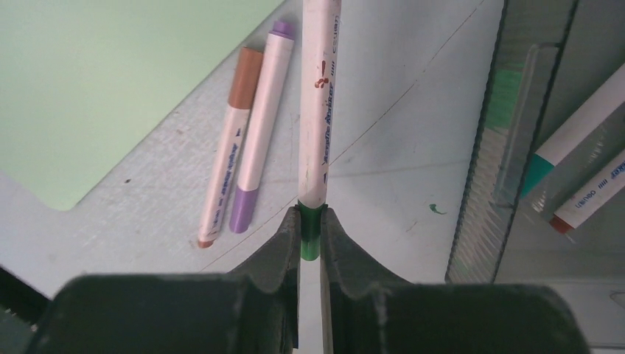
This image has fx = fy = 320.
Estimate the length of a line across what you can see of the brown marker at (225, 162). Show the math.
True size ≈ 12.0 cm
Edge pixels: (205, 247), (252, 50)
Size in pixels = √((252 − 205)² + (247 − 50)²) = 203 px
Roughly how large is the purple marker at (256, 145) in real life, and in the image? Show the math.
True size ≈ 12.2 cm
Edge pixels: (237, 233), (284, 22)
Size in pixels = √((284 − 237)² + (233 − 22)²) = 216 px
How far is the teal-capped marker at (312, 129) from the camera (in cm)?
12.4
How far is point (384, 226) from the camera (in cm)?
20.5
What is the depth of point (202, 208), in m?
0.201
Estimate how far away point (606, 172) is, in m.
0.177
